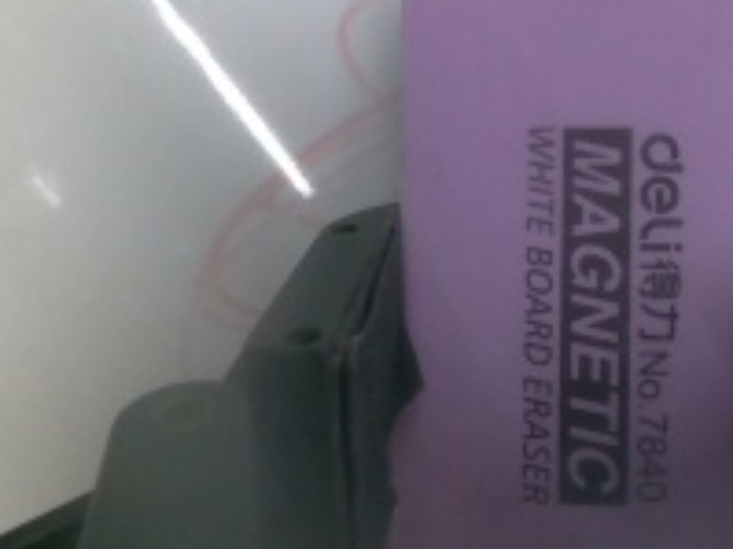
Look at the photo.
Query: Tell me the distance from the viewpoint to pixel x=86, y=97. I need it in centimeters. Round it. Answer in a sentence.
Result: Pixel x=86, y=97 sits 13 cm from the camera.
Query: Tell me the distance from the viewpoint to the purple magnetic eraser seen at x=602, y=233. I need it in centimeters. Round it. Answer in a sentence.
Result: The purple magnetic eraser seen at x=602, y=233 sits 8 cm from the camera.
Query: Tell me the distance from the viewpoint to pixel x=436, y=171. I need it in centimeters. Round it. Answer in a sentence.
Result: Pixel x=436, y=171 sits 9 cm from the camera.
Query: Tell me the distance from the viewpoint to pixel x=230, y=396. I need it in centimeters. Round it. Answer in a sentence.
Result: Pixel x=230, y=396 sits 7 cm from the camera.
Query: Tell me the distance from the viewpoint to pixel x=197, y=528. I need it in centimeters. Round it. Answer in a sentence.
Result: Pixel x=197, y=528 sits 6 cm from the camera.
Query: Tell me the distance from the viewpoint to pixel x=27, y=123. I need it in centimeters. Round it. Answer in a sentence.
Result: Pixel x=27, y=123 sits 14 cm from the camera.
